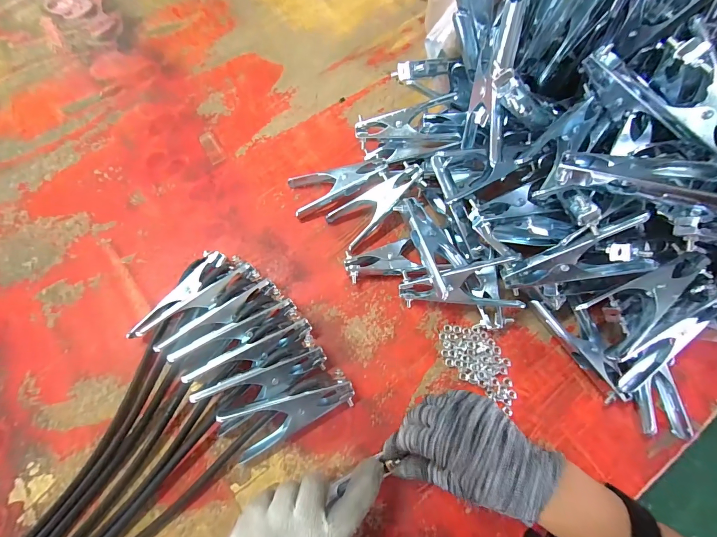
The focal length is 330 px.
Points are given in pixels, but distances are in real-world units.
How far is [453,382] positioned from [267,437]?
214 mm

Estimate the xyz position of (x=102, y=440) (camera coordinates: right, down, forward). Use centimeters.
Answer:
(-27.6, 18.5, 36.1)

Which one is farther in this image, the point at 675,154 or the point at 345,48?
the point at 345,48

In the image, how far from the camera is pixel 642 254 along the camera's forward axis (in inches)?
12.59

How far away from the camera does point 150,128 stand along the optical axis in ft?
1.682

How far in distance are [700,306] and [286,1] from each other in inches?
29.80

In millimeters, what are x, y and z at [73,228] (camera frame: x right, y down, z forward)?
(-389, -55, 457)

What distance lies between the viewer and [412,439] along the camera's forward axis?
11.03 inches

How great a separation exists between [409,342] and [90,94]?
0.634m

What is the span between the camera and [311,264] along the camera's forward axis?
17.01 inches

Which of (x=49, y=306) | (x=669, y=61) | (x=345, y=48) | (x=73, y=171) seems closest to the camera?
(x=669, y=61)

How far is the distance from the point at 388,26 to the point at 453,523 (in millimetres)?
725

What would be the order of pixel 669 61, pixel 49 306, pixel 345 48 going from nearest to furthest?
1. pixel 669 61
2. pixel 49 306
3. pixel 345 48

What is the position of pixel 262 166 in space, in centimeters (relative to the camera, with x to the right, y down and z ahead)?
(-14.1, -14.9, 48.8)

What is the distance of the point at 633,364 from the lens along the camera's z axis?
0.363m

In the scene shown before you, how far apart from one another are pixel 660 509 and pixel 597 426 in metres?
1.167

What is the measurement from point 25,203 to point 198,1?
1.494ft

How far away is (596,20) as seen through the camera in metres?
0.374

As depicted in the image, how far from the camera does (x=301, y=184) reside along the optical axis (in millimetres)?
473

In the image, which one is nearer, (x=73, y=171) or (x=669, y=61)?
(x=669, y=61)

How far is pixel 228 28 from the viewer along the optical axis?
23.22 inches

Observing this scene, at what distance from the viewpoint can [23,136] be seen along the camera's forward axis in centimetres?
51.1

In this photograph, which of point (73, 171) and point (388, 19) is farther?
point (388, 19)
